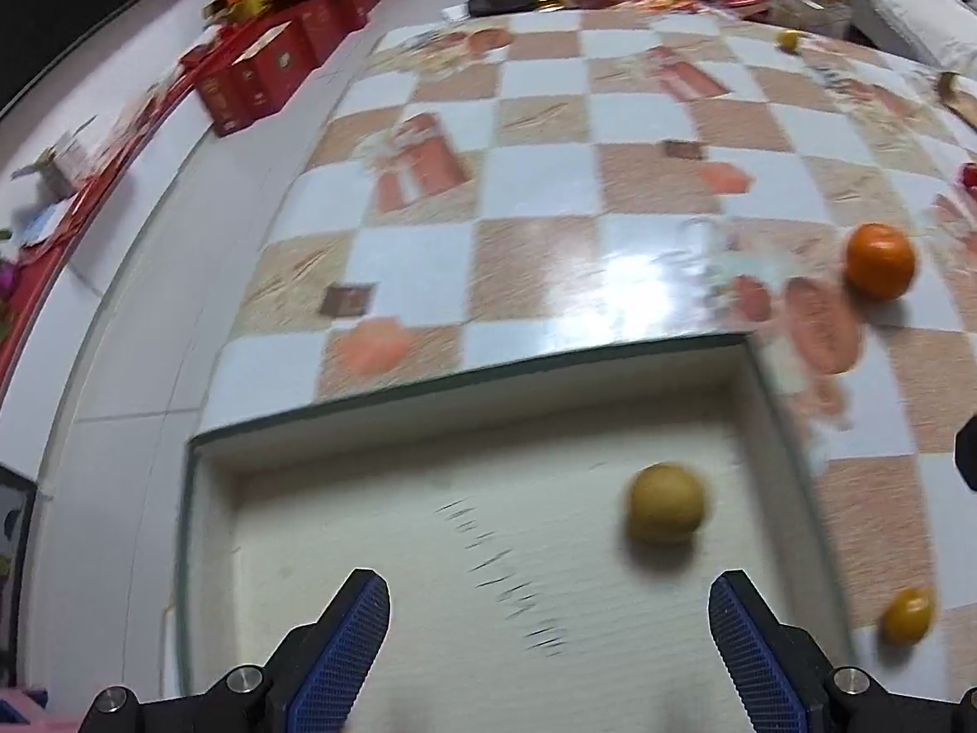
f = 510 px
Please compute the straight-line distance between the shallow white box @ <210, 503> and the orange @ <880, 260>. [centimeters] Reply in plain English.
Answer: The distance from the shallow white box @ <210, 503> to the orange @ <880, 260> is 30.1 cm.
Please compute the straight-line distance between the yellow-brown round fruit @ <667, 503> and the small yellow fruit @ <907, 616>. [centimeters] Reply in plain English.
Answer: The distance from the yellow-brown round fruit @ <667, 503> to the small yellow fruit @ <907, 616> is 9.8 cm.
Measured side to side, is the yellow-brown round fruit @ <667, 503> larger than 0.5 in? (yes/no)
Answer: yes
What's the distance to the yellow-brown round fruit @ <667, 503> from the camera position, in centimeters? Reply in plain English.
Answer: Looking through the camera, the yellow-brown round fruit @ <667, 503> is about 14.9 cm away.
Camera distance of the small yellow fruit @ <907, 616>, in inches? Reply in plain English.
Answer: The small yellow fruit @ <907, 616> is at a depth of 5.3 in.
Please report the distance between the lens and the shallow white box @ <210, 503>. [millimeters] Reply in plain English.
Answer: The camera sees the shallow white box @ <210, 503> at a depth of 166 mm.
